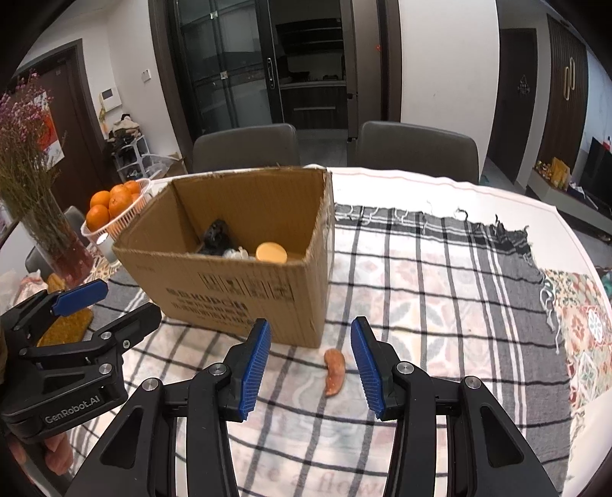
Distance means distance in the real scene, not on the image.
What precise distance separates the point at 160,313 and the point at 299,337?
146 mm

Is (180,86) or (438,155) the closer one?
(438,155)

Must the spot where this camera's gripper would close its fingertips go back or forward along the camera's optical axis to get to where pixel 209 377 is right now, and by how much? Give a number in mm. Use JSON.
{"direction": "back", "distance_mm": 58}

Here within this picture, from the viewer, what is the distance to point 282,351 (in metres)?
0.265

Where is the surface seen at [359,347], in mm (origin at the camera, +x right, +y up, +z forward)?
(22, -38, 101)

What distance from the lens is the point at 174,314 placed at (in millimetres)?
281

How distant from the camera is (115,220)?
15.91 inches

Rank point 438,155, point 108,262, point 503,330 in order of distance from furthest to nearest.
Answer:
point 438,155 > point 108,262 > point 503,330

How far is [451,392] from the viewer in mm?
65

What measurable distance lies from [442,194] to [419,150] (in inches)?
6.76

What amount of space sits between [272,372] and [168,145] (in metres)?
1.914

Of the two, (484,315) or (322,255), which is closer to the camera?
(322,255)

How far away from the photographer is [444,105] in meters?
0.928

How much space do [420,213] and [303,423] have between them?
40.8 cm

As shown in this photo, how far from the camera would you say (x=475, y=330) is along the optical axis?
0.248 m

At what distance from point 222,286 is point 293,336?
0.309 feet

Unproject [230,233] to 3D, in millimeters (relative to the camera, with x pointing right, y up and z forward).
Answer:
(-122, 46, 346)

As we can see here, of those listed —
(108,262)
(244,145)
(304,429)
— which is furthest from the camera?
(244,145)

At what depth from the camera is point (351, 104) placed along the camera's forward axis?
4.209 ft

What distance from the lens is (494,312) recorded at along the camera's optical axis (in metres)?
0.259

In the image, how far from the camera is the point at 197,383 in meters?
0.068

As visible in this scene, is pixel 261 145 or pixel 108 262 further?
pixel 261 145

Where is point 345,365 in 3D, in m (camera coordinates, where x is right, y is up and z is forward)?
(0.040, -0.114, 0.246)

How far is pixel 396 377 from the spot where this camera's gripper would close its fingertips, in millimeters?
64

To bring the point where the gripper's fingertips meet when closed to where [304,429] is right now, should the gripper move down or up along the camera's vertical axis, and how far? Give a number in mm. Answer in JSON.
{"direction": "down", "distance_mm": 136}

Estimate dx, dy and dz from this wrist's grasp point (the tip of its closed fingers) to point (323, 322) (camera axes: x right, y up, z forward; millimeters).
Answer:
(14, -29, 129)

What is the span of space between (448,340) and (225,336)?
0.937 ft
